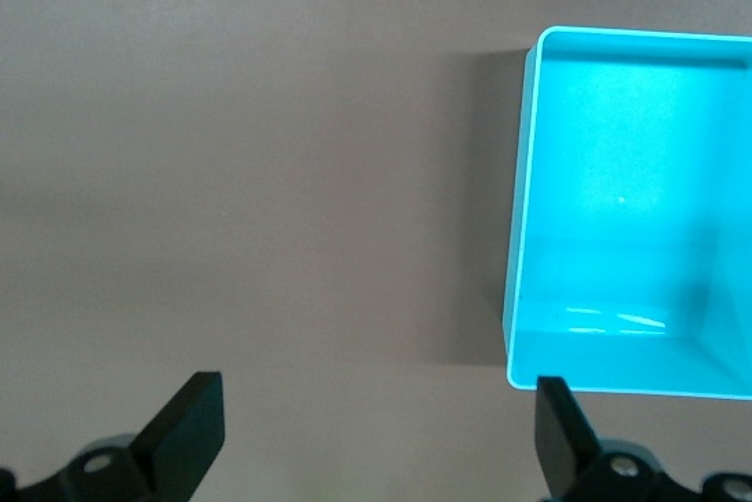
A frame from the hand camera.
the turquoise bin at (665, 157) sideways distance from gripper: 9.6 inches right
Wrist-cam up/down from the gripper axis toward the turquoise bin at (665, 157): up
